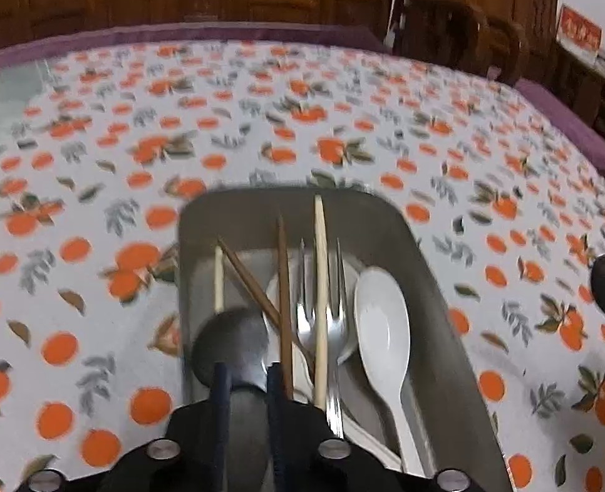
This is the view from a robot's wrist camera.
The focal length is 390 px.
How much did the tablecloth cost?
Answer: Can't tell from the photo.
When you look at this photo, can you tell me which of the two, point (67, 31) or point (351, 323), is positioned farther away from the camera that took it?
Answer: Point (67, 31).
For the brown chopstick at (282, 304) and point (124, 52), whose distance to the camera is larger?
Answer: Point (124, 52).
Give me the depth of the white spoon at (382, 329). Round it. Write numbers in words.
Answer: Eighteen centimetres.
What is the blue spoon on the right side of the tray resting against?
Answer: The spoon on the right side of the tray is white, not blue, and it rests against the inside of the tray.
Guess how far the point at (336, 338) is from the lens. Round it. Write numbers in words.
Answer: Eighteen centimetres.
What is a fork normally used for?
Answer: It is normally used for picking up and eating food.
